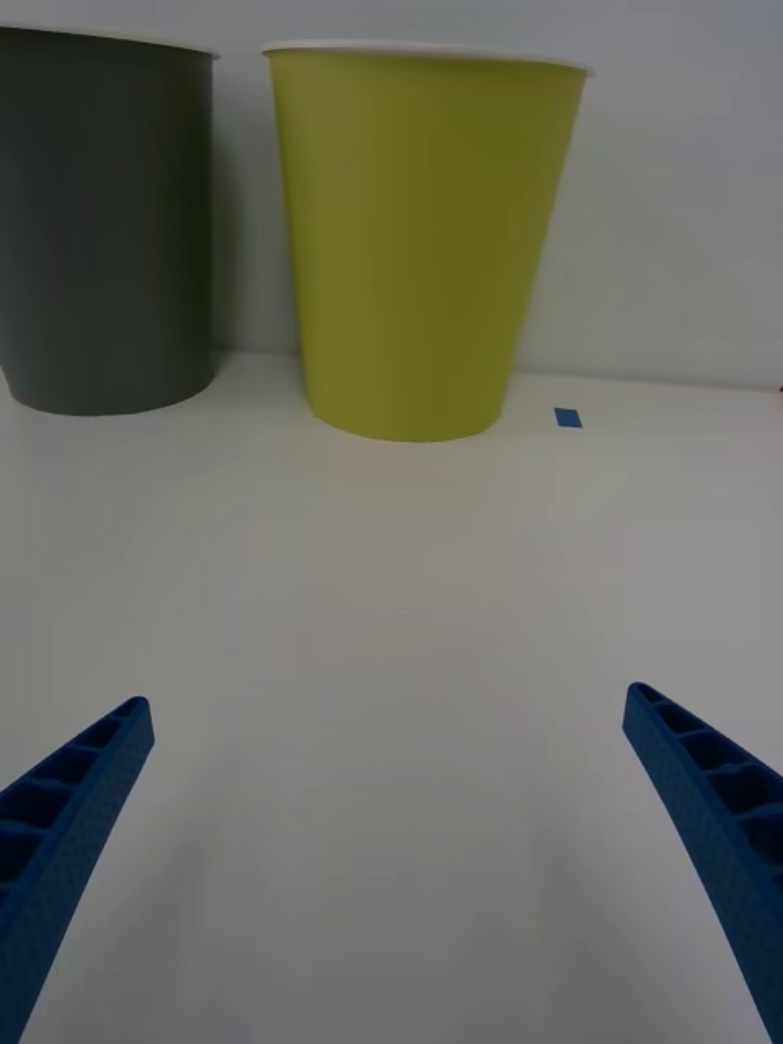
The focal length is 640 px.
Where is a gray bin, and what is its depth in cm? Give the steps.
Pixel: (106, 229)
Edges: (107, 38), (107, 415)
Size in pixels = 415 - 38 = 377 px
Real size ≈ 22.8 cm
Depth = focal length * real size / size in pixels = 640 * 22.8 / 377 = 38.7 cm
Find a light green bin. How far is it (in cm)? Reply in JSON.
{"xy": [416, 247], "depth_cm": 37.6}
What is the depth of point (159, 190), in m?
0.412
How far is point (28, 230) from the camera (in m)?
0.395
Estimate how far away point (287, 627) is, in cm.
28.9
